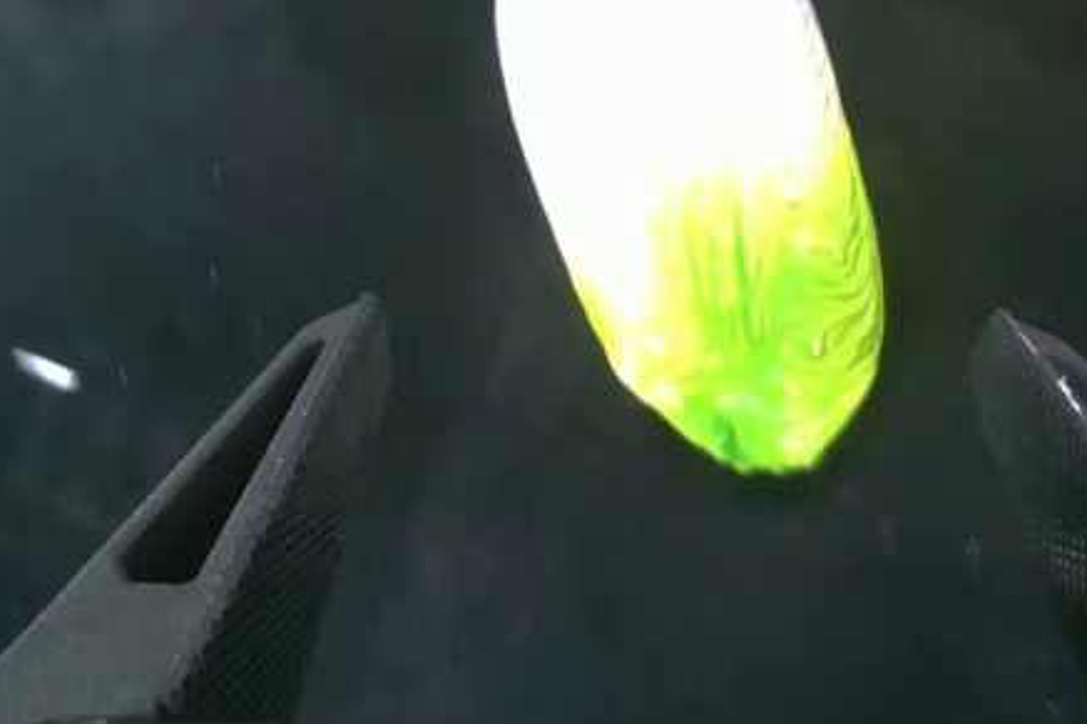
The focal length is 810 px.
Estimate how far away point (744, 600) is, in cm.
28.3
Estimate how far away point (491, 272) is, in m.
0.262
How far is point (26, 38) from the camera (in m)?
0.248
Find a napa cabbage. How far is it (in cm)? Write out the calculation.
Pixel: (700, 192)
Edges: (553, 229), (852, 144)
Size in pixels = √((852 - 553)² + (229 - 144)²) = 311 px
Actual size ≈ 8.0 cm
Distance from the camera = focal length · actual size / size in pixels = 810 · 8.0 / 311 = 20.8 cm
